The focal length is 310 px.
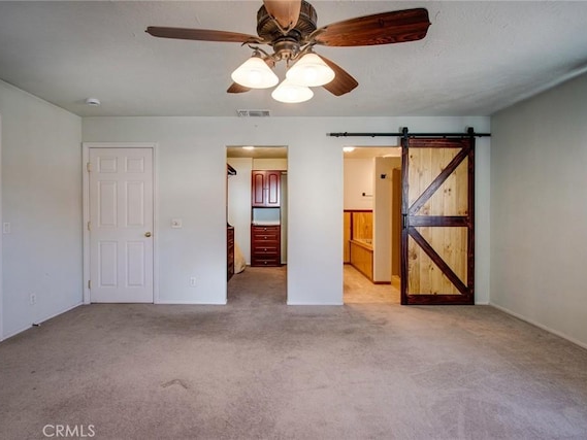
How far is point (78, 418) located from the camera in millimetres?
1789

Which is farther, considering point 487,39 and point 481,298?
point 481,298

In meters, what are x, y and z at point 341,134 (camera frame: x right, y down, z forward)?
(0.62, -1.11, 4.04)

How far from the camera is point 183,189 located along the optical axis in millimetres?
4086

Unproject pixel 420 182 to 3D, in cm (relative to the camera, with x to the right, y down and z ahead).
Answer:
(167, -49, 416)

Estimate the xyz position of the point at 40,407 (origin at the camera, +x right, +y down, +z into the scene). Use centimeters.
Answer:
(-158, 117, 188)

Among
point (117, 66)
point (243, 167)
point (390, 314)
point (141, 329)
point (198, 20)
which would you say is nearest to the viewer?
point (198, 20)

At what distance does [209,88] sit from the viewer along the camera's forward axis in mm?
3095

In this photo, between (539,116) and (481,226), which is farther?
(481,226)

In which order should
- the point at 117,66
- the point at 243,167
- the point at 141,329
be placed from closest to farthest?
the point at 117,66, the point at 141,329, the point at 243,167

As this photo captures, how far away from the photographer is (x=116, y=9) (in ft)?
6.17

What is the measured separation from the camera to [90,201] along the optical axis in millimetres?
4045

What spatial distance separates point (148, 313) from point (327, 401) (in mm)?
2568

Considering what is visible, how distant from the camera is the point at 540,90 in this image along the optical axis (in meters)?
3.24

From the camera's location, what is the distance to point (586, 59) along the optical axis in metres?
2.59

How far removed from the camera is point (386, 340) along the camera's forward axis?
9.80 ft

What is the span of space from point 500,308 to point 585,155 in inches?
79.4

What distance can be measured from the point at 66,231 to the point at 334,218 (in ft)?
11.0

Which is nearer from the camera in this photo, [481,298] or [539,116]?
[539,116]

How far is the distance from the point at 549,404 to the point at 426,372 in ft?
2.35

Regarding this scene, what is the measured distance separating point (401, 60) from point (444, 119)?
1927 millimetres

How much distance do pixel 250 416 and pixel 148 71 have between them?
2847mm

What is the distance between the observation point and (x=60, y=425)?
1.74 metres
